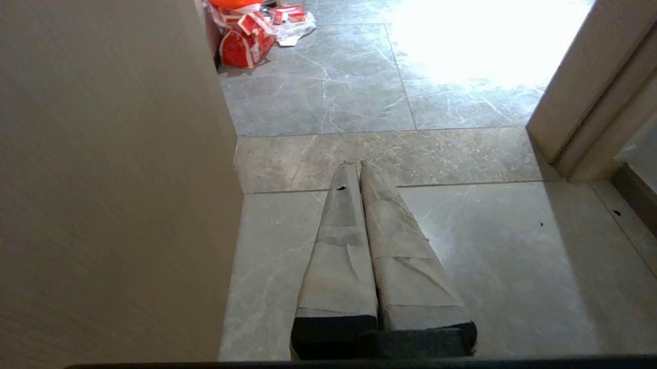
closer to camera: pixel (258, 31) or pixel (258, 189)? Pixel (258, 189)
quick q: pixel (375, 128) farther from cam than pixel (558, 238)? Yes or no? Yes
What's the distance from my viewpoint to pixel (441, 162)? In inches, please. Approximately 41 in
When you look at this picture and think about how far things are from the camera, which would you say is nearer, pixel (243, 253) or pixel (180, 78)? Pixel (180, 78)
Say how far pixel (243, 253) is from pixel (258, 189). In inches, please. Approximately 8 in
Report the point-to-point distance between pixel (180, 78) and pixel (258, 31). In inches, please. Approximately 33 in
